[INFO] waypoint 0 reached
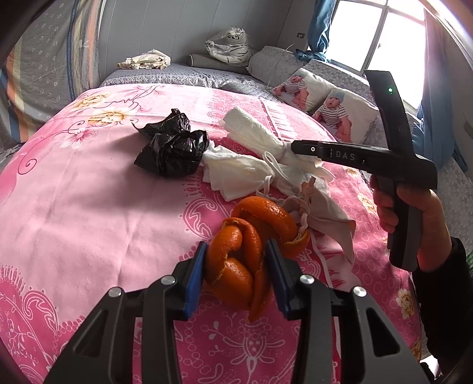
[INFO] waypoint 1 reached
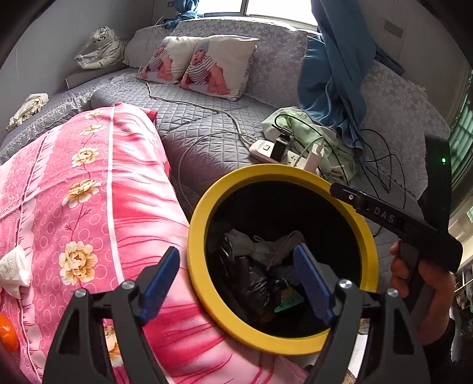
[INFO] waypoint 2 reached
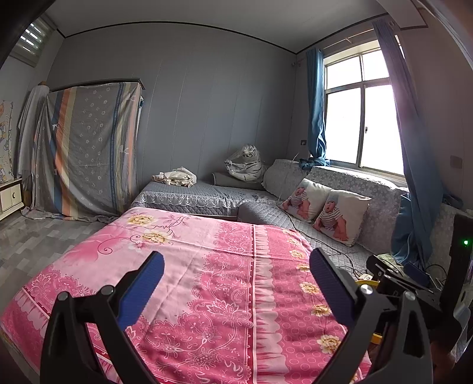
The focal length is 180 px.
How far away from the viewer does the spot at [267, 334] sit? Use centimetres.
25.1
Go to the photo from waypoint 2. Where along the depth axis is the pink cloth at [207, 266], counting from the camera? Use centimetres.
44.3
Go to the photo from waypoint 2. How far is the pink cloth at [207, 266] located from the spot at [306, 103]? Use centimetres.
275.4
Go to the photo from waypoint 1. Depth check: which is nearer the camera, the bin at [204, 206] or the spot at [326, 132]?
bin at [204, 206]
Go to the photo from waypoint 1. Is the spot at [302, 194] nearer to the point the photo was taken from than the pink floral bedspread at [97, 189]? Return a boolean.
False
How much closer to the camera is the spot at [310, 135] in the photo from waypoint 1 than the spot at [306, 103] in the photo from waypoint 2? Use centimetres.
186.1
